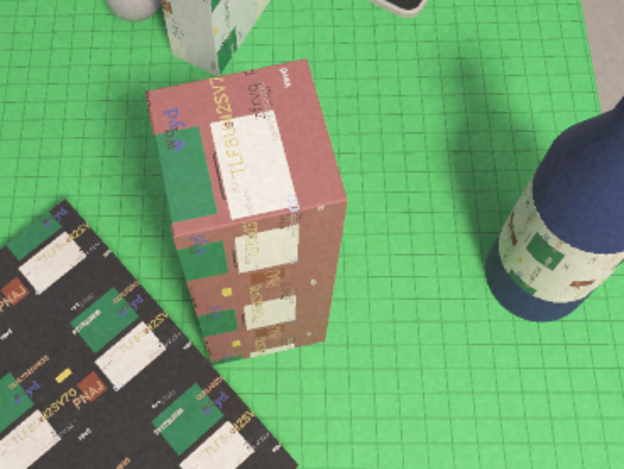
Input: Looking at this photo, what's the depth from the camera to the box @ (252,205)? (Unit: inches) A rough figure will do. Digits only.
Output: 14
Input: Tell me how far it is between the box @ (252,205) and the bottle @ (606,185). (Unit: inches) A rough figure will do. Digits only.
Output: 6
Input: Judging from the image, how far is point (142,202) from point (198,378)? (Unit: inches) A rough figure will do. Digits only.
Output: 5
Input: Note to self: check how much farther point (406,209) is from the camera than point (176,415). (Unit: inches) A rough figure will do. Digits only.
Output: 3
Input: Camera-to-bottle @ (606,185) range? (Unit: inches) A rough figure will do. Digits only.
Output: 16
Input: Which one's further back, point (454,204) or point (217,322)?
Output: point (454,204)
